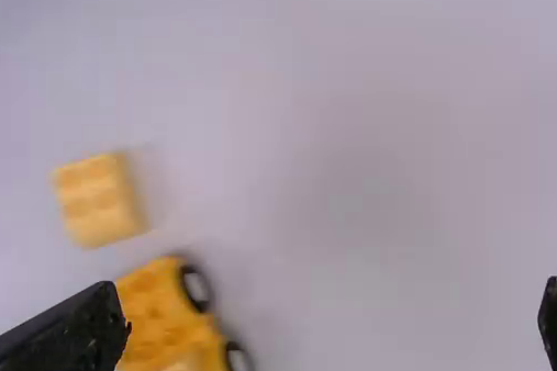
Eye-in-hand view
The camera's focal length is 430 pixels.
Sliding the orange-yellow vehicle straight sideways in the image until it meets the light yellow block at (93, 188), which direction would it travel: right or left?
left

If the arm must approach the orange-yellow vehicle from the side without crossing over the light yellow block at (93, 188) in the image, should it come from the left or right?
right

